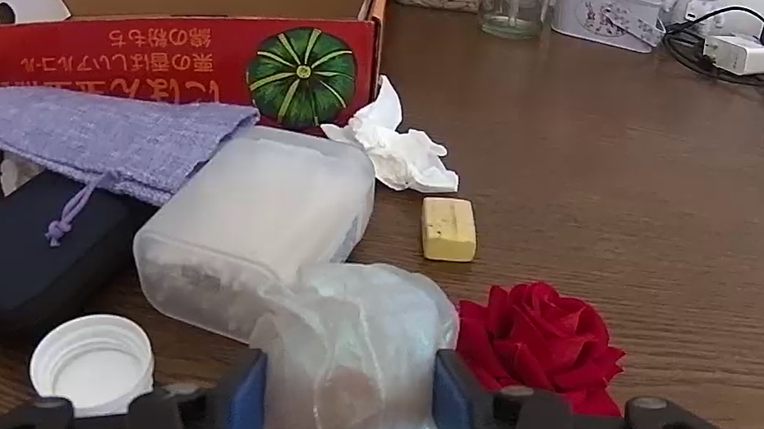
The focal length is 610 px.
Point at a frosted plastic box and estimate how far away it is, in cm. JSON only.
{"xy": [259, 226], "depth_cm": 20.3}
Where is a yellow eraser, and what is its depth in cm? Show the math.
Position in the image: (449, 228)
Edges: (421, 230), (476, 230)
Span in pixels = 476 − 421 = 55 px
Physical span ≈ 2.3 cm
Depth = focal length × physical span ÷ span in pixels = 610 × 2.3 ÷ 55 = 25.5 cm
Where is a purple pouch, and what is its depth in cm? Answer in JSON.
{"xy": [103, 136], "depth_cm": 24.1}
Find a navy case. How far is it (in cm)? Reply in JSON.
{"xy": [37, 259], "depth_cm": 19.8}
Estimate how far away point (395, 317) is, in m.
0.133
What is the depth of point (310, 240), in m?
0.204
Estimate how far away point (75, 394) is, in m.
0.170
